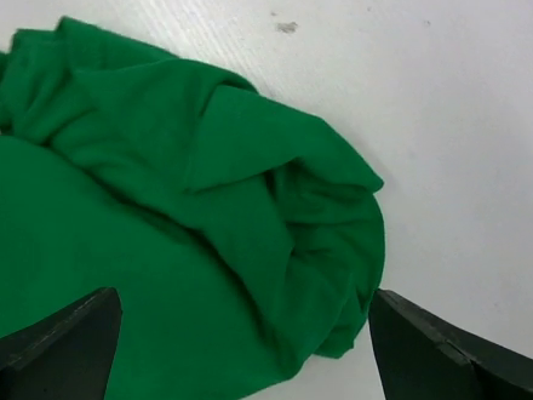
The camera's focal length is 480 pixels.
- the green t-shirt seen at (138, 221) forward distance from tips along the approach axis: 0.104 metres
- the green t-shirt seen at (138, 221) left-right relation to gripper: Left
